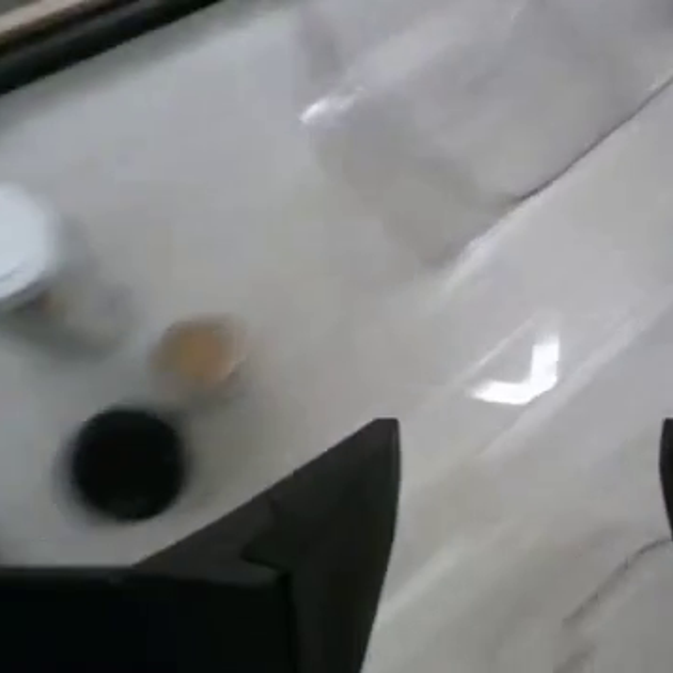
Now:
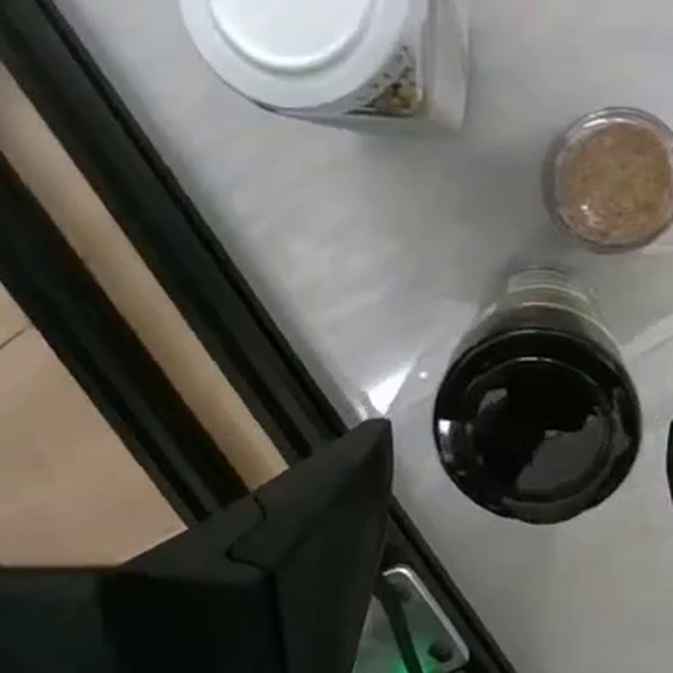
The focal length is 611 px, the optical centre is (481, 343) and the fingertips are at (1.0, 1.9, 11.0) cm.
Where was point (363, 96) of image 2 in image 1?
[28, 297]
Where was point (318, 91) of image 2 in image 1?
[1, 291]
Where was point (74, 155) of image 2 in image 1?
out of view
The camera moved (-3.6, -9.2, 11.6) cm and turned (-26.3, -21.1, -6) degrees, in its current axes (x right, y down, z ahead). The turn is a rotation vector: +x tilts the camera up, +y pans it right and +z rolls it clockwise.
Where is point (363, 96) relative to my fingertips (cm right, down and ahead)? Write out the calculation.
Same point in image 1: (28, 297)
Lens distortion: small
Without the rotation = (28, 297) rotated by (26.3, 21.1, 6) degrees = (294, -19)
Shift in y = -19 - 96 = -115 px
Pixels from centre = -19 - 343 = -362 px
Depth = (focal length * move down - pixels from centre * move ahead) / shift = (611 * (-9.2) - (-362) * 11.6) / (-115) = (-5621.2 - (-4199.2)) / (-115) = -1422 / (-115) = 12.4 cm
Right of the camera = (x - centre x) * depth / focal length = (363 - 481) * 12.4 / 611 = -2.4 cm
Down from the camera = (y - centre y) * depth / focal length = (96 - 343) * 12.4 / 611 = -5.0 cm
Offset = (right, down, depth) - fingertips = (-2.4, -5.0, 12.4) - (1.0, 1.9, 11.0) = (-3.4, -6.9, 1.4) cm
Between the fingers? no
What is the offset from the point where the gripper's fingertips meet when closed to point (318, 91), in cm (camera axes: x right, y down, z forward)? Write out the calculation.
Same point in image 1: (1, 291)
Lens distortion: small
Without the rotation = (1, 291) rotated by (26.3, 21.1, 6) degrees = (272, -25)
Shift in y = -25 - 91 = -116 px
Pixels from centre = -25 - 343 = -368 px
Depth = (focal length * move down - pixels from centre * move ahead) / shift = (611 * (-9.2) - (-368) * 11.6) / (-116) = (-5621.2 - (-4268.8)) / (-116) = -1352.4 / (-116) = 11.7 cm
Right of the camera = (x - centre x) * depth / focal length = (318 - 481) * 11.7 / 611 = -3.1 cm
Down from the camera = (y - centre y) * depth / focal length = (91 - 343) * 11.7 / 611 = -4.8 cm
Offset = (right, down, depth) - fingertips = (-3.1, -4.8, 11.7) - (1.0, 1.9, 11.0) = (-4.1, -6.7, 0.7) cm
Between the fingers? no
